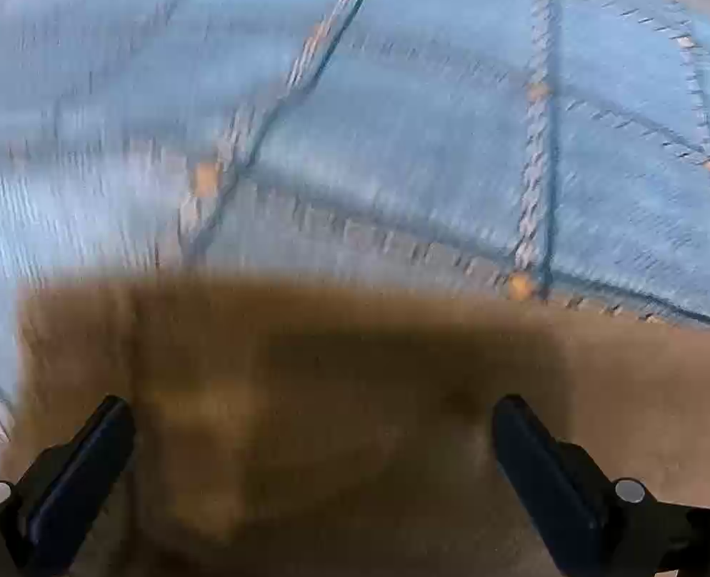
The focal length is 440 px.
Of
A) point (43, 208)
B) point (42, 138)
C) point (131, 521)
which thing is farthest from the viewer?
point (42, 138)

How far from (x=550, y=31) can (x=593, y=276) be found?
0.18 metres

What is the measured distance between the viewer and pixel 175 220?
16.1 centimetres

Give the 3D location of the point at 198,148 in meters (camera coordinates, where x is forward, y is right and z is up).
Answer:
(0.178, -0.068, 0.062)

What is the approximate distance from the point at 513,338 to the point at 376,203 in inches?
3.04

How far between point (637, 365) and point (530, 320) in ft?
0.15

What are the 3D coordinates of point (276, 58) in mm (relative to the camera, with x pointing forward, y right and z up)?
(217, -41, 127)

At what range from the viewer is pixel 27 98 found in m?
0.21

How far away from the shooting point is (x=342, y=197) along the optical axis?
173 millimetres

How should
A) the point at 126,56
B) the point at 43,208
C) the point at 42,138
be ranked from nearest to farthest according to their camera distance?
the point at 43,208 < the point at 42,138 < the point at 126,56

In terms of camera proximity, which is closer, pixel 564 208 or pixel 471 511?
pixel 471 511

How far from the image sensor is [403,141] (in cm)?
19.1

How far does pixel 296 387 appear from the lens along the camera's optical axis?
12.3 centimetres

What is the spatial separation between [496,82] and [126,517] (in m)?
0.26

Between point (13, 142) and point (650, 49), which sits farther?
point (650, 49)

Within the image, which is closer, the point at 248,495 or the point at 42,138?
the point at 248,495

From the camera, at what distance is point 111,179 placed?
0.545 ft

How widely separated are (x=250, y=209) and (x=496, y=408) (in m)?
0.12

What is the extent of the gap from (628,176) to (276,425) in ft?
0.66

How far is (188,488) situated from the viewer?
0.11 metres

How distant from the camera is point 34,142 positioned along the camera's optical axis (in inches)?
7.46

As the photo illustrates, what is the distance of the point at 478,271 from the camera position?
161 millimetres

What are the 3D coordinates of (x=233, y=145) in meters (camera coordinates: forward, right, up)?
(0.181, -0.052, 0.063)
